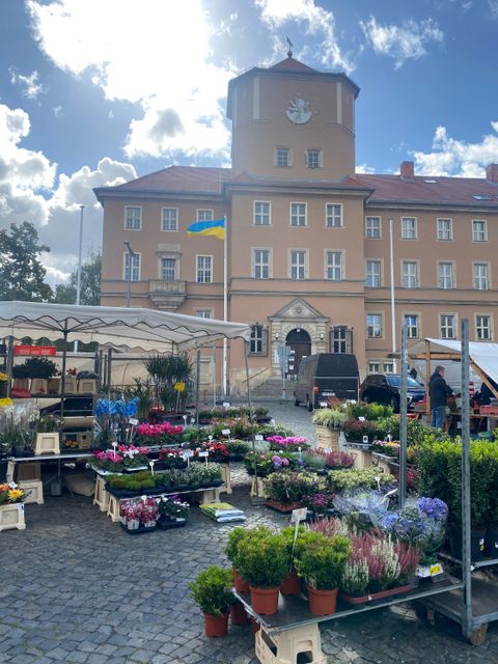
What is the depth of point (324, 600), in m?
3.400
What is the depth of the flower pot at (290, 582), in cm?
367.6
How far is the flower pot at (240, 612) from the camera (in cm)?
400.8
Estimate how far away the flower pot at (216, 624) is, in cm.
383.0
